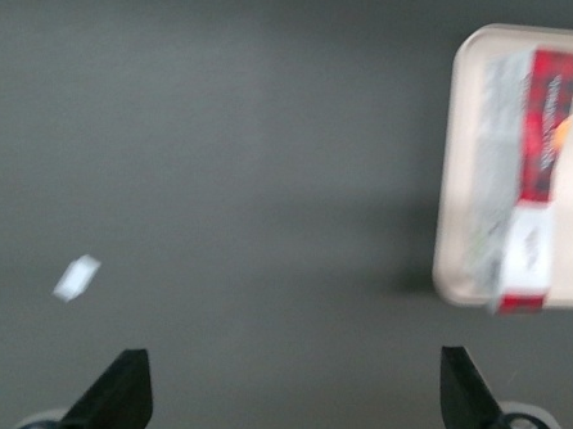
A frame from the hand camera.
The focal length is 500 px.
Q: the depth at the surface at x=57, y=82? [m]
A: The depth is 0.450 m.
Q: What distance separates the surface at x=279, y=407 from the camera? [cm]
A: Its depth is about 51.3 cm.
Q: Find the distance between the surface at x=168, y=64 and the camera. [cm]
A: 44.8 cm from the camera.
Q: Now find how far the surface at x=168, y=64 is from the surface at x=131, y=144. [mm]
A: About 79 mm.
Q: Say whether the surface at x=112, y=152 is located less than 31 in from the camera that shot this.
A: Yes.
